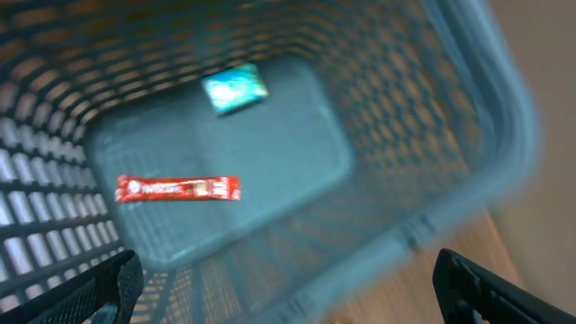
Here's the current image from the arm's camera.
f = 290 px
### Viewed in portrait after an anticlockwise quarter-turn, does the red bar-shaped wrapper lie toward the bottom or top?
bottom

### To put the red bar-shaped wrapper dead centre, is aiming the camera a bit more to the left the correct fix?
yes

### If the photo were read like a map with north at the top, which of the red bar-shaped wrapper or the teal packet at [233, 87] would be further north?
the teal packet

